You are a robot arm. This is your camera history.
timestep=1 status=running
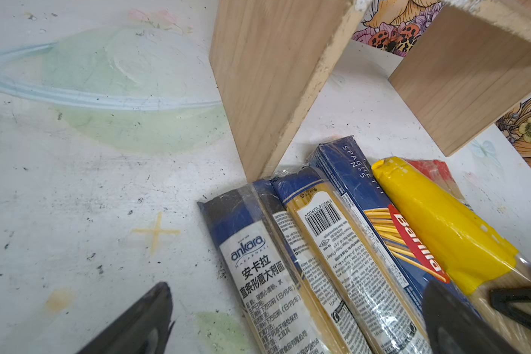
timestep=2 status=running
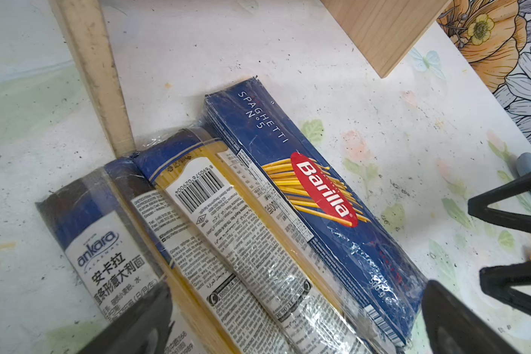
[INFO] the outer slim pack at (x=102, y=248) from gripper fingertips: 142 millimeters
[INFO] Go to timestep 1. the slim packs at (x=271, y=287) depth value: 184 millimeters
